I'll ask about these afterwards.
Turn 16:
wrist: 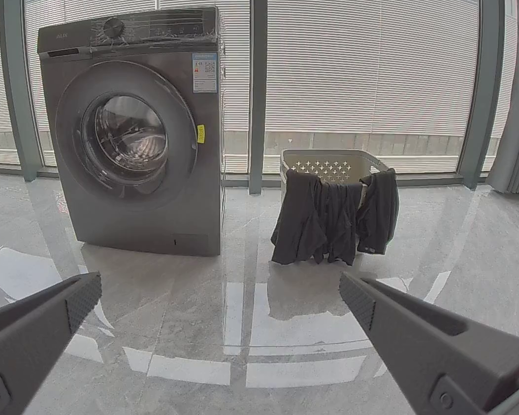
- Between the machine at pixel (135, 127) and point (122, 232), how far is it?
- 388 mm
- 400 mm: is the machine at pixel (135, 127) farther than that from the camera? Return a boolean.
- true
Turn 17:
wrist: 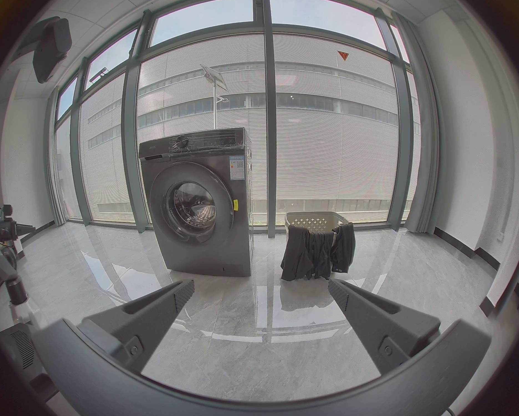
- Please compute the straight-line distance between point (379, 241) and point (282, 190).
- 1081 mm
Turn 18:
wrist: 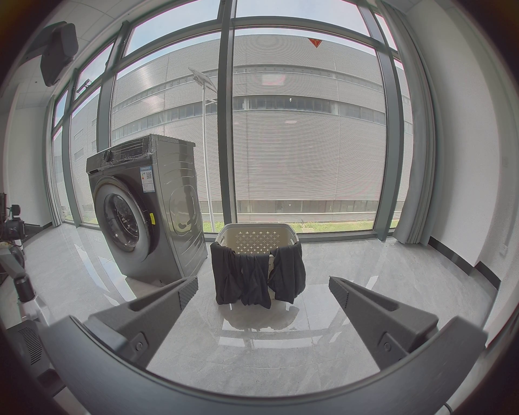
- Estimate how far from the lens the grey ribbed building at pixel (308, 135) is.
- 999 mm
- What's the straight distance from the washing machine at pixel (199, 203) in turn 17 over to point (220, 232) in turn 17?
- 222 mm
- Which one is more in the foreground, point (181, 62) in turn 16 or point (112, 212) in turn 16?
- point (181, 62) in turn 16
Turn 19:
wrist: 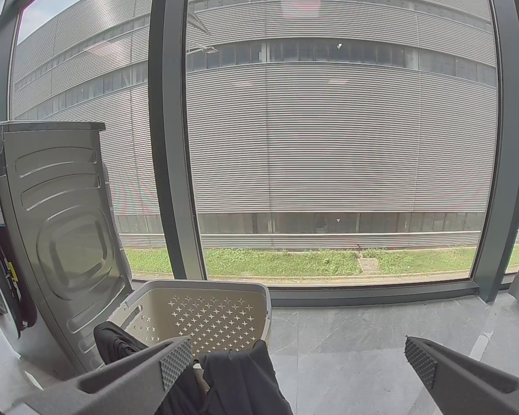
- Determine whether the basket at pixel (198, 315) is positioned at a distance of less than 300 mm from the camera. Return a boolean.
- false
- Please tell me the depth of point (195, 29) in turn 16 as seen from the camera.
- 533 mm
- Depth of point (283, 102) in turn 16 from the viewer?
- 1293 mm
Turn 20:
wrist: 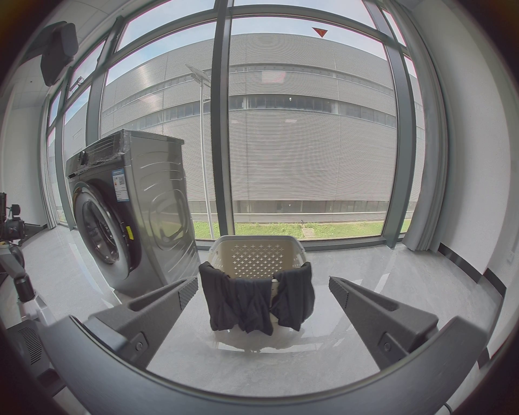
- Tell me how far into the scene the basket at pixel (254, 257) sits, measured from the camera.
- 688 mm
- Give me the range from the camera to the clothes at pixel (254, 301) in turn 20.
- 418 mm
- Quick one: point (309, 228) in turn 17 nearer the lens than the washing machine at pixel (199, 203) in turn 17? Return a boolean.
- false
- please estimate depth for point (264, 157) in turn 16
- 1453 mm
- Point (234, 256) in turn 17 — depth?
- 777 mm
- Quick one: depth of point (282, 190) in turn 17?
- 1331 mm
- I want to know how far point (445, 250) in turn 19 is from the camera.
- 885 mm
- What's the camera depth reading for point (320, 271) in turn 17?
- 706 mm
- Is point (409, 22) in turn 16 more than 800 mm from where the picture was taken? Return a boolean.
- true
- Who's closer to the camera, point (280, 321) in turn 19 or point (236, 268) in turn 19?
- point (280, 321) in turn 19
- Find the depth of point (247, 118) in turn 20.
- 846 mm
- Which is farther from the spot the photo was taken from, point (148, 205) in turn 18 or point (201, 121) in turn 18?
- point (201, 121) in turn 18
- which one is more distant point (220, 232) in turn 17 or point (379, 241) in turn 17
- point (379, 241) in turn 17
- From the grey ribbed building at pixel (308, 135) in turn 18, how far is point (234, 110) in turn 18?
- 610 mm
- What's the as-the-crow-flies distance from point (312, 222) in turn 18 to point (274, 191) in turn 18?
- 468 mm
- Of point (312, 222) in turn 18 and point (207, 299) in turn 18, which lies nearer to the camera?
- point (207, 299) in turn 18
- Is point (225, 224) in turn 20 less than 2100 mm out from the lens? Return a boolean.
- true
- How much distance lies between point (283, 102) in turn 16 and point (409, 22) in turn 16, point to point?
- 864 mm
